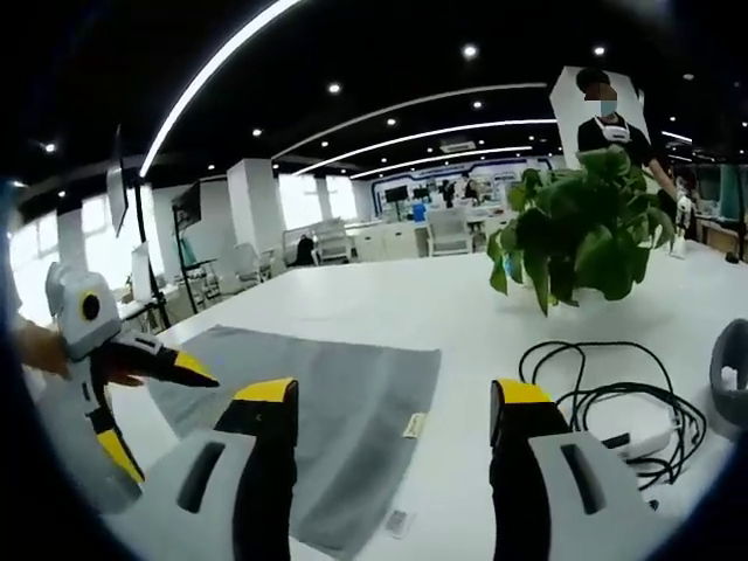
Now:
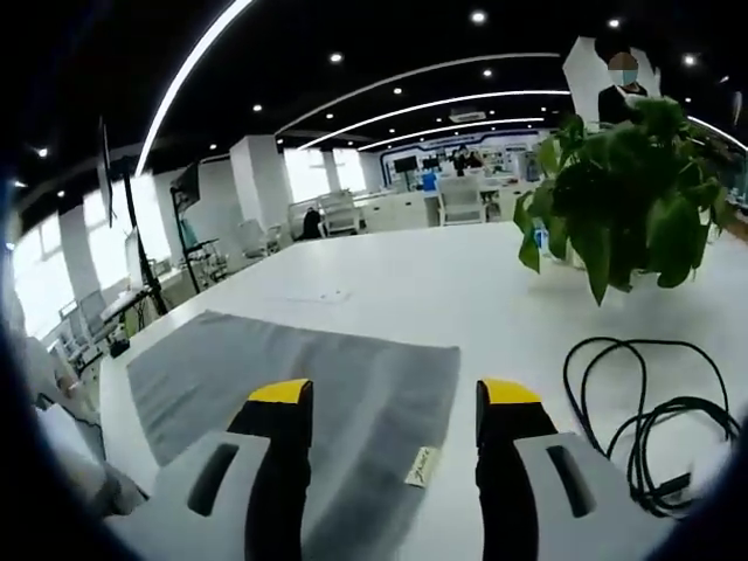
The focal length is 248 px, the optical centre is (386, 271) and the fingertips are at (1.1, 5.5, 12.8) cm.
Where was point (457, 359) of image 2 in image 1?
[438, 358]
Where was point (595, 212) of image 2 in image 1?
[546, 245]
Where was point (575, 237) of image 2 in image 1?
[529, 266]
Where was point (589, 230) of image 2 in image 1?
[538, 260]
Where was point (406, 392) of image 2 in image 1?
[396, 383]
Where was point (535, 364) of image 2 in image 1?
[500, 361]
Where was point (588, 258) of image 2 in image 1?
[536, 282]
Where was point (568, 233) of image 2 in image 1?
[524, 262]
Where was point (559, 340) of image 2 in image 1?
[519, 344]
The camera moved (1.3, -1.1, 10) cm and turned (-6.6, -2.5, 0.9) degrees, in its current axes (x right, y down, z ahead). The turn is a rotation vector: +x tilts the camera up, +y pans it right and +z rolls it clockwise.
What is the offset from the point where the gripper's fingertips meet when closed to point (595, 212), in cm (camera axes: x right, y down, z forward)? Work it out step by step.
Same point in image 1: (546, 245)
Lens distortion: too large to triangulate
Estimated depth ≈ 19.8 cm
Right of the camera ≈ 23.5 cm
Down from the camera ≈ -6.7 cm
From the fingertips = (right, down, depth) - fingertips = (23.5, -6.7, 19.8) - (1.1, 5.5, 12.8) = (22.4, -12.2, 7.0) cm
Would the fingertips close on that exact spot? no
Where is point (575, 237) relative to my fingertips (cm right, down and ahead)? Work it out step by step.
Same point in image 1: (529, 266)
Lens distortion: too large to triangulate
Estimated depth ≈ 23.4 cm
Right of the camera ≈ 22.9 cm
Down from the camera ≈ -4.1 cm
From the fingertips = (right, down, depth) - fingertips = (22.9, -4.1, 23.4) - (1.1, 5.5, 12.8) = (21.8, -9.6, 10.6) cm
Would the fingertips close on that exact spot? no
